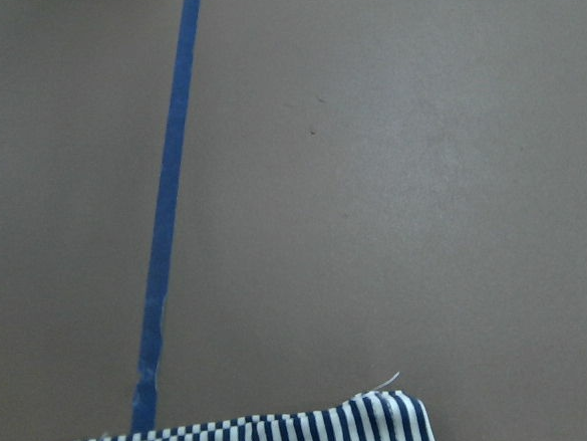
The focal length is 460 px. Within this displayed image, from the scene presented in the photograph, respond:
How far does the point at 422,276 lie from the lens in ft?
0.736

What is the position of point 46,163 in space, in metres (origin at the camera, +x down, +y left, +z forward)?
(-0.030, 0.130, 0.246)

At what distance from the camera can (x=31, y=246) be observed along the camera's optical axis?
0.749 feet

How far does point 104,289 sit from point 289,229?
0.093 m

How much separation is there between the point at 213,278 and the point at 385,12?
0.635 ft

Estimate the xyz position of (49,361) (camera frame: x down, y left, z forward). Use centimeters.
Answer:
(6.3, 10.9, 20.8)

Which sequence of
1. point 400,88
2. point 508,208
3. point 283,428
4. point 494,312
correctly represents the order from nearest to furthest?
point 283,428 → point 494,312 → point 508,208 → point 400,88

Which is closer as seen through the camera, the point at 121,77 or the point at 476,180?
the point at 476,180

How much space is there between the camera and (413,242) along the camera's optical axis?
0.757 ft

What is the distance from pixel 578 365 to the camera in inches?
8.24

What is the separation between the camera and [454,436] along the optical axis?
198 millimetres

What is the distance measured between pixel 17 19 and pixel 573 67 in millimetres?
334

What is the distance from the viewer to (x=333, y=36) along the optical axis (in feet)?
0.915

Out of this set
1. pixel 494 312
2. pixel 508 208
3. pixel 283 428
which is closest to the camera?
pixel 283 428

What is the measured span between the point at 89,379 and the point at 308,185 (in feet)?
0.449

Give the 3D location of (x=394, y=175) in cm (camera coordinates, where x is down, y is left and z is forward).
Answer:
(-2.4, -5.4, 24.5)

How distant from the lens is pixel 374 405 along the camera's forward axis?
19.2 cm

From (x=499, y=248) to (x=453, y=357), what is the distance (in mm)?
60

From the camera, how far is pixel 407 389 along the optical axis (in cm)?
20.5

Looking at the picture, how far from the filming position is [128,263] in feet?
0.740

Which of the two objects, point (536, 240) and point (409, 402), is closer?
point (409, 402)

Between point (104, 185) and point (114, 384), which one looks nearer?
point (114, 384)

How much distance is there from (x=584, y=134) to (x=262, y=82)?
182mm
